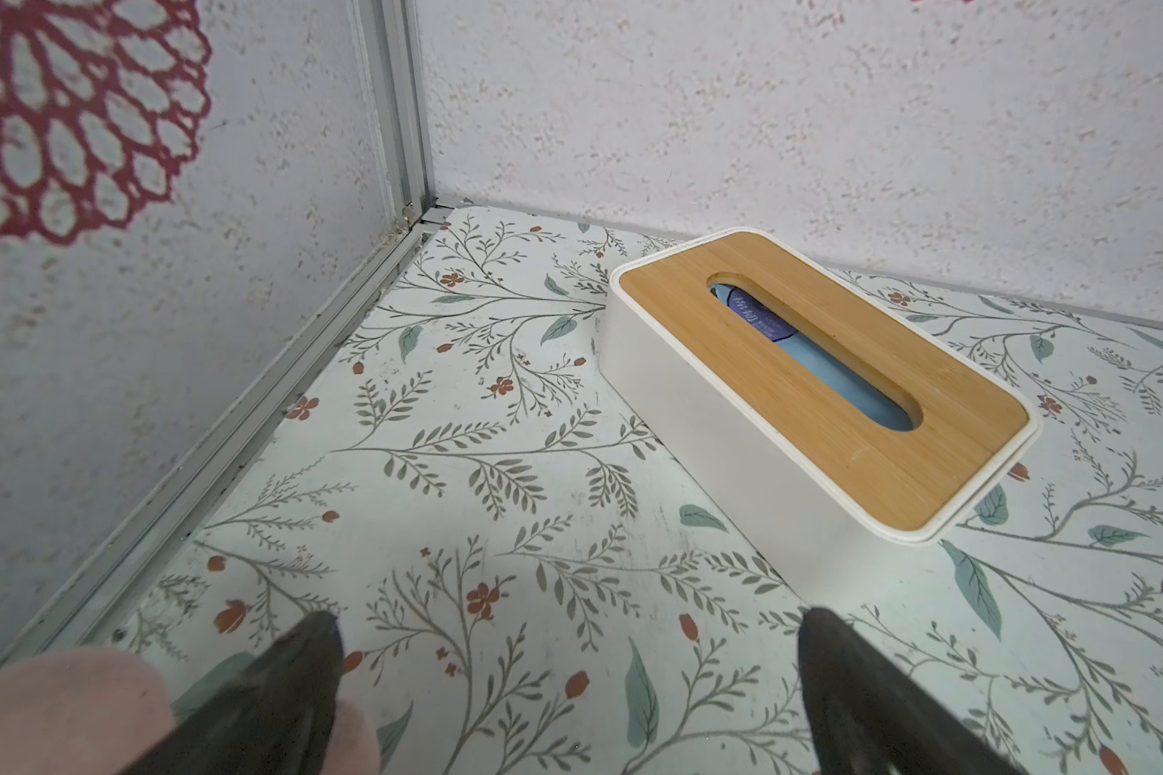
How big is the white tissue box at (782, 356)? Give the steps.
Real span ≈ 17.3 cm
Edge pixels: (681, 244), (943, 533)
Span in the image = √((943 − 681)² + (533 − 244)²) = 390 px
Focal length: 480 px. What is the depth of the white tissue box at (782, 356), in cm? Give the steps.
Distance from the camera = focal length × real span ÷ span in the image = 480 × 17.3 ÷ 390 = 21.3 cm
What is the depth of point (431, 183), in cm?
44.3
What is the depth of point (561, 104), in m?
0.379
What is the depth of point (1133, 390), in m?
0.296
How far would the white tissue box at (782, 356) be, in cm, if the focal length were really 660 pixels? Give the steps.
Distance from the camera = focal length × real span ÷ span in the image = 660 × 17.3 ÷ 390 = 29.3 cm
